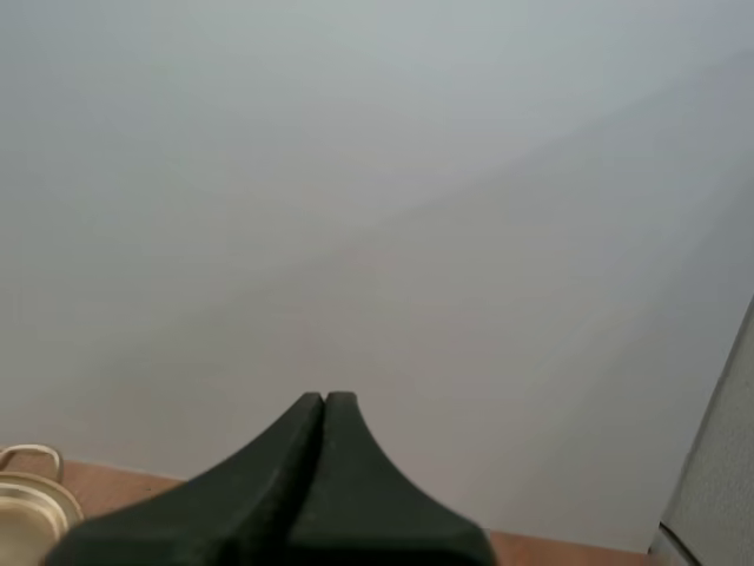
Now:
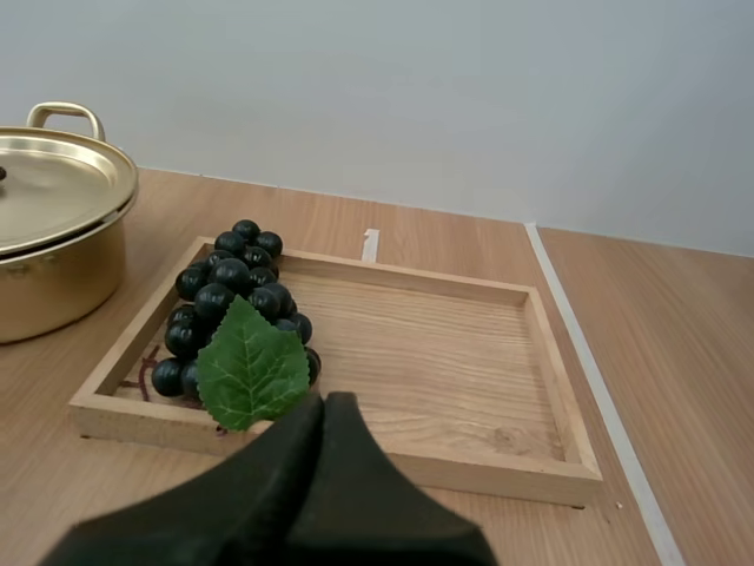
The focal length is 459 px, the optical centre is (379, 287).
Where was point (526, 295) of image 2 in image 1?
out of view
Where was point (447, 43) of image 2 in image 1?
[365, 383]
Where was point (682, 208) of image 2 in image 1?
[571, 509]
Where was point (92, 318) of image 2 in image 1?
out of view
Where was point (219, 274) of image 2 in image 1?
out of view
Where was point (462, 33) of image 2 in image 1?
[377, 378]
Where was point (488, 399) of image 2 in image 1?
out of view
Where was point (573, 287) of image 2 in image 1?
out of view
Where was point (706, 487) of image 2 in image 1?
out of view
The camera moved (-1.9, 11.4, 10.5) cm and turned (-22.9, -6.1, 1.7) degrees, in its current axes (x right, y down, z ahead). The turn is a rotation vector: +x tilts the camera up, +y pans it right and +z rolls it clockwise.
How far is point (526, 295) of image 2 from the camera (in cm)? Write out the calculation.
Same point in image 1: out of view, so can't triangulate
Estimated depth ≈ 34.5 cm
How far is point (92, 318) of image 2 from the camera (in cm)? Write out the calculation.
Same point in image 1: out of view, so can't triangulate
Estimated depth ≈ 29.5 cm
